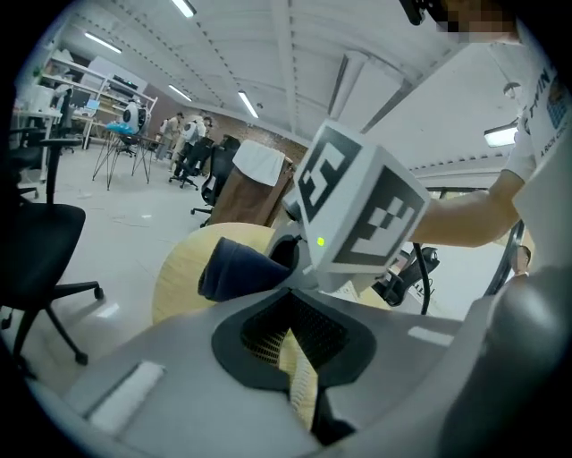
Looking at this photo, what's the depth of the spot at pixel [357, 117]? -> roughly 178.1 cm
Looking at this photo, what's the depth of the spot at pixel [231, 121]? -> roughly 393.8 cm
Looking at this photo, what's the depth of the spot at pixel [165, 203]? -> roughly 150.4 cm
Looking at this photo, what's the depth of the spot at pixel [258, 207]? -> roughly 90.8 cm
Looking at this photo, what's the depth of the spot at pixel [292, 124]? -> roughly 347.4 cm
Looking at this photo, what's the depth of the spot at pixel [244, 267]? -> roughly 13.5 cm
